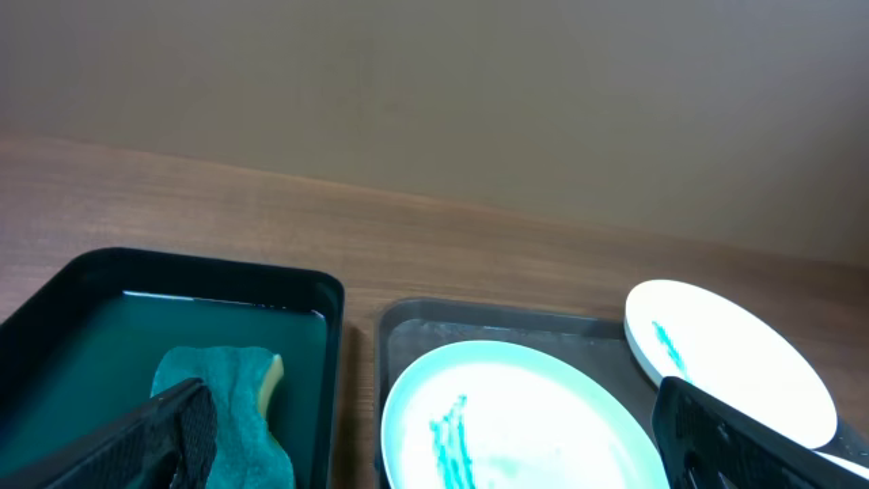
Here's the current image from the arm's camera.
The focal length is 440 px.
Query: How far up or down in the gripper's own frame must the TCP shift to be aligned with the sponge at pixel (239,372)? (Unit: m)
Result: The gripper should go 0.109 meters down.
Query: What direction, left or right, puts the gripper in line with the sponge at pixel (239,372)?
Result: It's left for the sponge at pixel (239,372).
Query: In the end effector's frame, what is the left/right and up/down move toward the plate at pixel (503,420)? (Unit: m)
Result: Go 0.048 meters right and 0.175 meters down.
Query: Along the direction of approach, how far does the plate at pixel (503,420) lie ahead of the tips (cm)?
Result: Estimated 15.3 centimeters.
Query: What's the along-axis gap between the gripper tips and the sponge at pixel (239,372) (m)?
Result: Approx. 0.128 meters.
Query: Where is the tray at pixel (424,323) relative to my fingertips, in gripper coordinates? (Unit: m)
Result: You'd move 0.009 meters left, 0.160 meters down and 0.246 meters forward.
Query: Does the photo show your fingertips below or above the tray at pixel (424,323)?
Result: In the photo, the fingertips are below the tray at pixel (424,323).
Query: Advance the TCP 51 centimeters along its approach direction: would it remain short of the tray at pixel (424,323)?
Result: no
